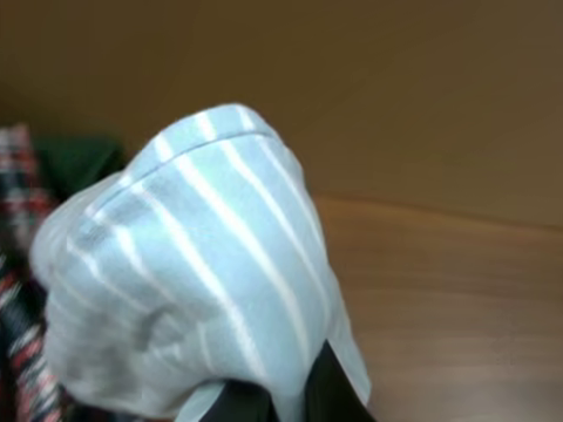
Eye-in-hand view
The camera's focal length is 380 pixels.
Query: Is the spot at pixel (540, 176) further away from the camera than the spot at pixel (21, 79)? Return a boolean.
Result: true
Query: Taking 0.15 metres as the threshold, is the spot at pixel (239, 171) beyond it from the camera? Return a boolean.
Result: false
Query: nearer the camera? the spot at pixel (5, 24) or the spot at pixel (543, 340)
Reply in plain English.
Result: Comparing the spot at pixel (5, 24) and the spot at pixel (543, 340), the smaller distance from the camera belongs to the spot at pixel (5, 24).
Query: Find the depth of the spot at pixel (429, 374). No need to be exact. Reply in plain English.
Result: From the lens, the spot at pixel (429, 374) is about 0.32 metres away.
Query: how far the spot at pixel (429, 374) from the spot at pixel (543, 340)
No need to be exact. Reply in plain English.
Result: Between the spot at pixel (429, 374) and the spot at pixel (543, 340), the distance is 0.15 metres.
